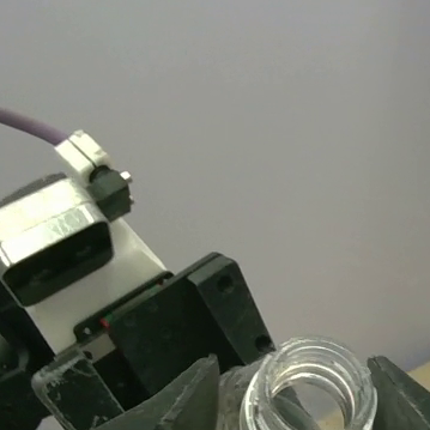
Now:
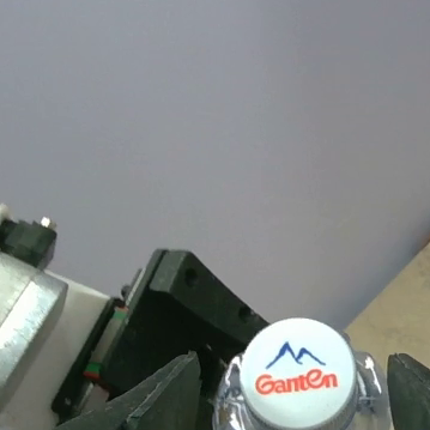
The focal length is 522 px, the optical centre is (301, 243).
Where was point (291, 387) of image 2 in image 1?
moved
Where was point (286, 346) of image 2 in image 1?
moved
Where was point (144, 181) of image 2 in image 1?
[235, 195]
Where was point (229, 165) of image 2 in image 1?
[317, 200]
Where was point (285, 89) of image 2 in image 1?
[391, 142]
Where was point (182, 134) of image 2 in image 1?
[281, 162]
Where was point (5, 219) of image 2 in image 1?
moved
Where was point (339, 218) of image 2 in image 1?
[412, 276]
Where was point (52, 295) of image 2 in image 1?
moved
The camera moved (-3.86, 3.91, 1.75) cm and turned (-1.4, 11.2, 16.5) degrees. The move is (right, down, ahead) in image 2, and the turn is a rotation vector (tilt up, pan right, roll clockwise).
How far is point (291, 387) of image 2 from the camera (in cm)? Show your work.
Same point in image 1: it moved, so can't triangulate
Depth ≈ 13.3 cm
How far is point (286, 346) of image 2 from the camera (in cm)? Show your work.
Same point in image 1: it moved, so can't triangulate
Depth ≈ 13.8 cm
